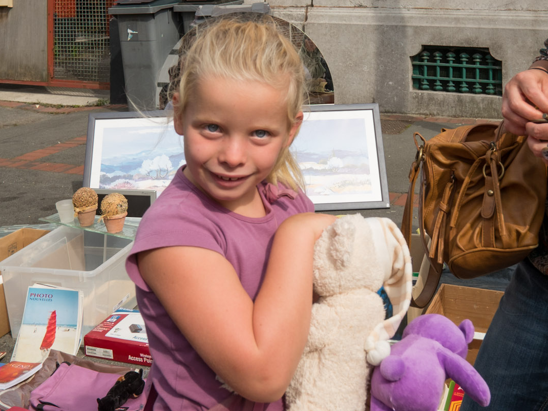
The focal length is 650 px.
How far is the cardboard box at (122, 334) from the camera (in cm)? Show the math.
Endpoints: (83, 338), (147, 338)
Real size ~ 30.7 cm
Size in pixels = 147 - 83 = 64 px
Distance = focal length * real size / size in pixels = 650 * 30.7 / 64 = 311.8 cm
